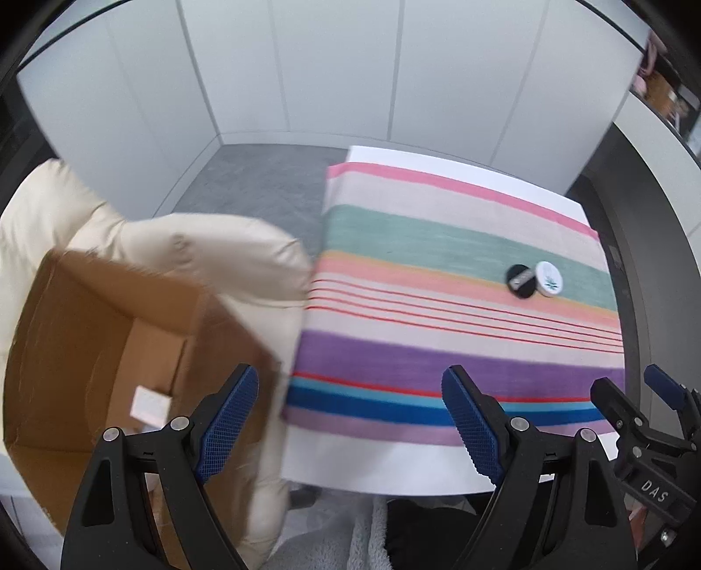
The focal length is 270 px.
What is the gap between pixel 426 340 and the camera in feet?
1.020

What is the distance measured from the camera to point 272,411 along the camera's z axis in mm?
313

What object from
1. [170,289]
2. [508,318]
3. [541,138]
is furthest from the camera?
[541,138]

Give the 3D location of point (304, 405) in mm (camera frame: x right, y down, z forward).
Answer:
(-49, 120, 279)

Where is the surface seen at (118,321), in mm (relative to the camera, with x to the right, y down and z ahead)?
(-377, 39, 321)

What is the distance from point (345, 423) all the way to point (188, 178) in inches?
51.47

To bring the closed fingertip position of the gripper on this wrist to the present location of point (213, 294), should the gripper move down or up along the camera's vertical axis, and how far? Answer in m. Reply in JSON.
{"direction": "up", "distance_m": 0.036}

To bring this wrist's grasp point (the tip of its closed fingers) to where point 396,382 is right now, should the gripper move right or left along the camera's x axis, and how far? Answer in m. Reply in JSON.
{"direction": "right", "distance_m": 0.054}

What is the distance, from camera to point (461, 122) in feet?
2.808

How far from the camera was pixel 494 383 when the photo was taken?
0.287 m

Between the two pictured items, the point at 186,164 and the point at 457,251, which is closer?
the point at 457,251

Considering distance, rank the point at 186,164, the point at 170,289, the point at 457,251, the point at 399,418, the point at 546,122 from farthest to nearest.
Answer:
the point at 186,164, the point at 546,122, the point at 457,251, the point at 399,418, the point at 170,289

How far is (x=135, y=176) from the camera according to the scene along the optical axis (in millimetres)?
726

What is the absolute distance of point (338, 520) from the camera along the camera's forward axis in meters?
0.573

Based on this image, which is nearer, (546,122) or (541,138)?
(546,122)

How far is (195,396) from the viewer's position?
0.446 ft

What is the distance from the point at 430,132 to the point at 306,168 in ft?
1.844

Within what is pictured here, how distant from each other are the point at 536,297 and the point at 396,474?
0.313 metres

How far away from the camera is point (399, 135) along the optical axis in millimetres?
1002

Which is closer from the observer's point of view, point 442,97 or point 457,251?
point 457,251

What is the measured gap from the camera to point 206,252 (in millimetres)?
309

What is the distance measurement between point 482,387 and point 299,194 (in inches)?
38.09

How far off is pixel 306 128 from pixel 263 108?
0.773ft

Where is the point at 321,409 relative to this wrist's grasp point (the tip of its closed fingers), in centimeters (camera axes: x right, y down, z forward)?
(-3.0, 8.9, 14.8)

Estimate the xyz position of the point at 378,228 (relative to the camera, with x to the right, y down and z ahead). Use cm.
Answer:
(4.3, -9.8, 37.6)

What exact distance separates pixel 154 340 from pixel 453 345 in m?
0.436

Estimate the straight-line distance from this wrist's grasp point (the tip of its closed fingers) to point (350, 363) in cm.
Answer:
17.4
